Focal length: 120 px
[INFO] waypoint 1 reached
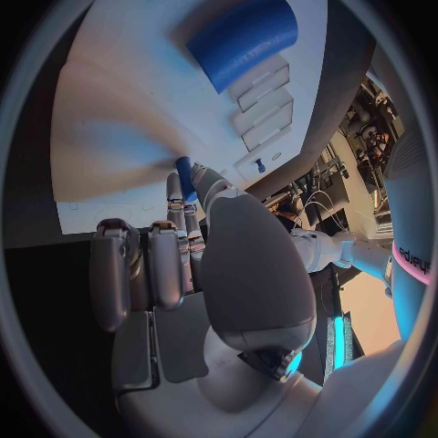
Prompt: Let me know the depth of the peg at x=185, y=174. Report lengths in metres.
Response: About 0.12 m.

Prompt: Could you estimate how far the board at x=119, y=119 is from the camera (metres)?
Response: About 0.07 m.

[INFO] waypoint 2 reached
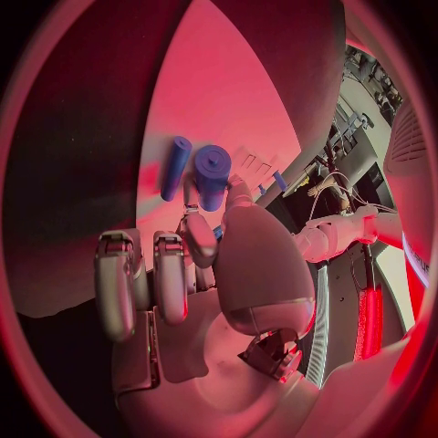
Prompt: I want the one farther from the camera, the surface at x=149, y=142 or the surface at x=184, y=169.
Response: The surface at x=184, y=169.

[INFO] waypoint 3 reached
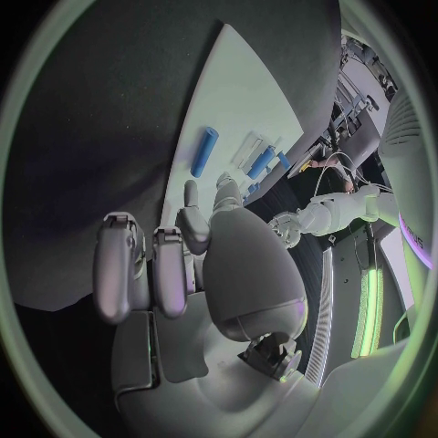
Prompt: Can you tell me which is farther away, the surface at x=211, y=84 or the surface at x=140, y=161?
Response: The surface at x=140, y=161.

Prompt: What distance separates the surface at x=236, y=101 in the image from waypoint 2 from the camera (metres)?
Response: About 0.08 m.

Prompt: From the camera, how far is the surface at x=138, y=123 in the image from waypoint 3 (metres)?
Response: About 0.07 m.

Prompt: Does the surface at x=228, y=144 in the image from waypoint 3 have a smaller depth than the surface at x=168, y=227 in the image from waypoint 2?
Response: Yes.

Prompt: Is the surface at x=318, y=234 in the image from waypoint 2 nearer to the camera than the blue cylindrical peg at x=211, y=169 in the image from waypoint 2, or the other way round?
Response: The blue cylindrical peg at x=211, y=169 in the image from waypoint 2.

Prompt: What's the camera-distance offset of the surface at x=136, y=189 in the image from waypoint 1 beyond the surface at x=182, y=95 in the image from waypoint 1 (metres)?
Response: About 0.07 m.

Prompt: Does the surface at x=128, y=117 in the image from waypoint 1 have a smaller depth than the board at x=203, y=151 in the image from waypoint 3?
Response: Yes.

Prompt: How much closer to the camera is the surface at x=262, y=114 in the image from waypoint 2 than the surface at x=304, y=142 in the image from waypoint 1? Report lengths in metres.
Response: 0.12 m.

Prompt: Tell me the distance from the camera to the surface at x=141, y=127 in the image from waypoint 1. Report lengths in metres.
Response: About 0.08 m.

